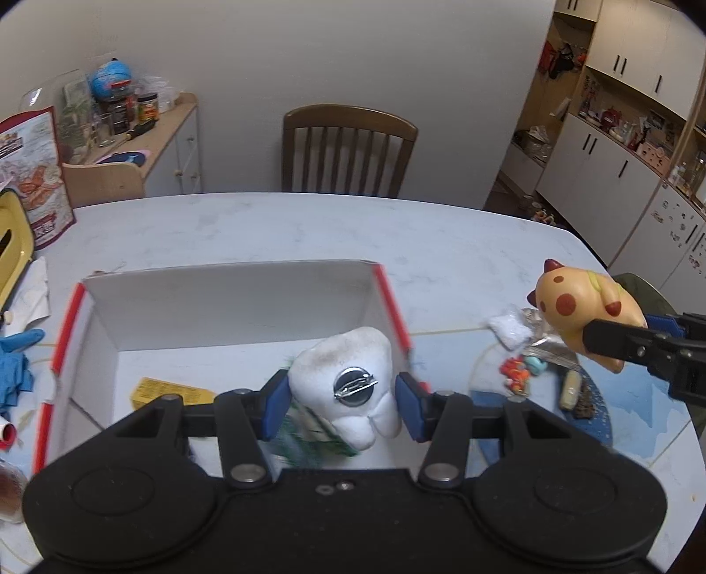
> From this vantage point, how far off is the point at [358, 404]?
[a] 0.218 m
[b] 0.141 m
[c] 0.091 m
[b]
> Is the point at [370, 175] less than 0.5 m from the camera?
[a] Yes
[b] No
[b]
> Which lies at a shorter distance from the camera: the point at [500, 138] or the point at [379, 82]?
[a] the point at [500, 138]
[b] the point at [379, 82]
[b]
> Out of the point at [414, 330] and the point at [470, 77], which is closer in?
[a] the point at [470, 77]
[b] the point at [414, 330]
[b]
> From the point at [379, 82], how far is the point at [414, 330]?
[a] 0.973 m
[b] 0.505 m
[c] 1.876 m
[a]
